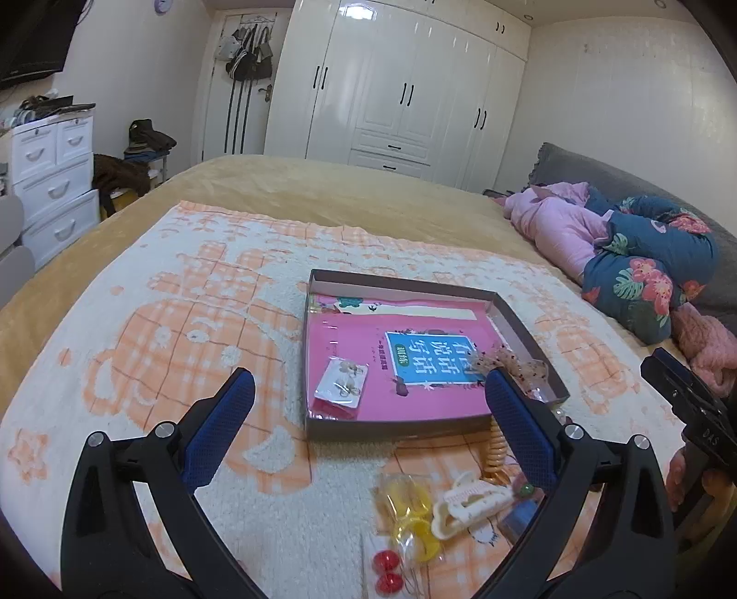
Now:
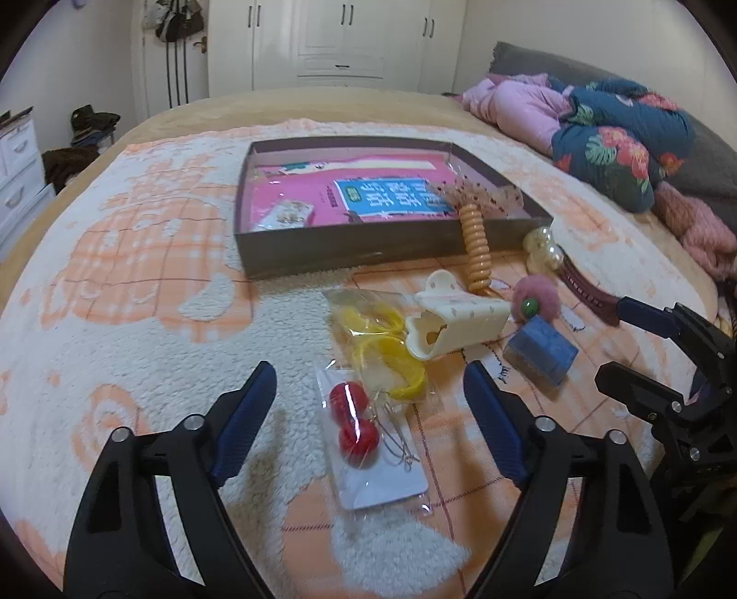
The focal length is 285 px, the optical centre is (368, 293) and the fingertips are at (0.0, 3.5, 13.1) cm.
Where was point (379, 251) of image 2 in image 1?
[417, 435]
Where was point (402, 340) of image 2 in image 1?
[429, 522]
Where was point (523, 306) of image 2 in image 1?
[522, 488]
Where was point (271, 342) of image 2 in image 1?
[327, 504]
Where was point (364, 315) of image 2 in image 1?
[404, 501]
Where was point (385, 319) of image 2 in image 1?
[418, 503]
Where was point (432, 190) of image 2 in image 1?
[472, 361]
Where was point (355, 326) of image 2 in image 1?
[396, 508]
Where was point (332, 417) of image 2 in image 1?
[373, 569]
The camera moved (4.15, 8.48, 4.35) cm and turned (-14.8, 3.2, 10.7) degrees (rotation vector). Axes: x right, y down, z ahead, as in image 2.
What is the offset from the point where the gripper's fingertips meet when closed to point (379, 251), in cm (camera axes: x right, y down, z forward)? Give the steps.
Match in image 1: (417, 435)
Lens distortion: too large to triangulate
Estimated depth ≈ 21.0 cm
Right of the camera = (x - centre x) · depth / focal length = (379 - 368) · 21.0 / 285 = 0.8 cm
Down from the camera = (y - centre y) · depth / focal length = (251 - 293) · 21.0 / 285 = -3.1 cm
Offset = (right, down, depth) - fingertips = (0.8, -3.1, 21.0) - (0.0, 3.5, 13.1) = (0.8, -6.6, 7.9) cm
Between the fingers? no
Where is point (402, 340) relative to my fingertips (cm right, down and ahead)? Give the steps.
Match in image 1: (429, 522)
Lens distortion: too large to triangulate
Estimated depth ≈ 14.1 cm
Right of the camera = (x - centre x) · depth / focal length = (402 - 368) · 14.1 / 285 = 1.7 cm
Down from the camera = (y - centre y) · depth / focal length = (340 - 293) · 14.1 / 285 = 2.3 cm
Offset = (right, down, depth) - fingertips = (1.7, 2.3, 14.1) - (0.0, 3.5, 13.1) = (1.7, -1.2, 1.0) cm
Between the fingers? maybe
